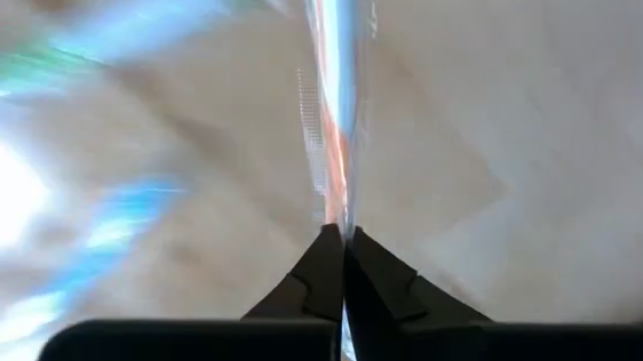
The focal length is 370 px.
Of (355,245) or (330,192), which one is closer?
(355,245)

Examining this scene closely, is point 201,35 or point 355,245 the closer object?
point 355,245

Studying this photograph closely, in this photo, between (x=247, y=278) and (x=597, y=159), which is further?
(x=247, y=278)

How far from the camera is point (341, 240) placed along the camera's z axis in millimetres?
94

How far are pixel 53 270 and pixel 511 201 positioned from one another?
247 millimetres

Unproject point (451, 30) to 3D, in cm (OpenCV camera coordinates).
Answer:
(4.7, -5.5, 13.6)

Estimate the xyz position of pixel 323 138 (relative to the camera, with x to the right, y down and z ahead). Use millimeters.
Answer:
(1, -18, 159)

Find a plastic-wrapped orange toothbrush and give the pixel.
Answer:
(333, 147)

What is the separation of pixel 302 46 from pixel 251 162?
2.18 inches

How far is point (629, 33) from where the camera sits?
5.24 inches

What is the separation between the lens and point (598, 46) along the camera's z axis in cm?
13.6

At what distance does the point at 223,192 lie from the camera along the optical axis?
6.87 inches

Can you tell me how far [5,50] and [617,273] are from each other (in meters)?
0.292

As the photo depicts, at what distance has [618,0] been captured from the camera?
0.129 meters

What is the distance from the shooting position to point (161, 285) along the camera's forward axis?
20.5 cm

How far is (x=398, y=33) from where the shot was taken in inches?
5.44

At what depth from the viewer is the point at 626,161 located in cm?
15.4

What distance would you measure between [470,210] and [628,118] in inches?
2.65
